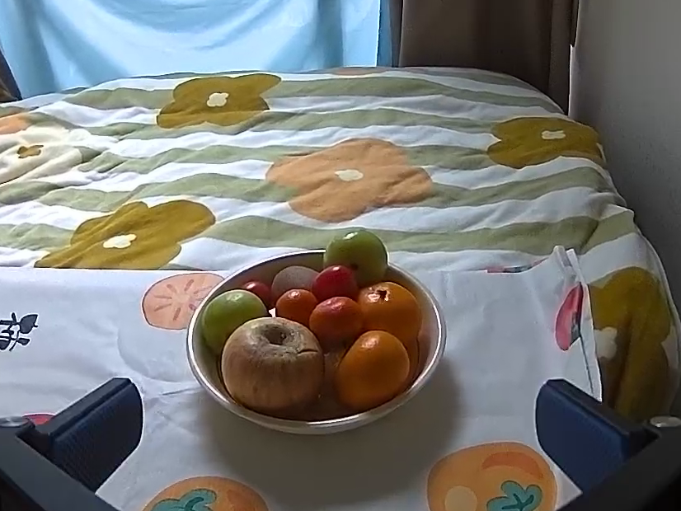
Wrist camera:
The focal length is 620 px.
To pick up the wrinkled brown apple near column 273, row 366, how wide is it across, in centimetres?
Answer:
7 cm.
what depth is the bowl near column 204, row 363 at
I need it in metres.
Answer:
0.45 m.
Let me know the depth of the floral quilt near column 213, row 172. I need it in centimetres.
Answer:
112 cm.
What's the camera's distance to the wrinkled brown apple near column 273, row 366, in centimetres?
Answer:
40 cm.
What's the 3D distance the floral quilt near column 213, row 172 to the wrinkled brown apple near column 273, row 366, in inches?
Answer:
30 in.
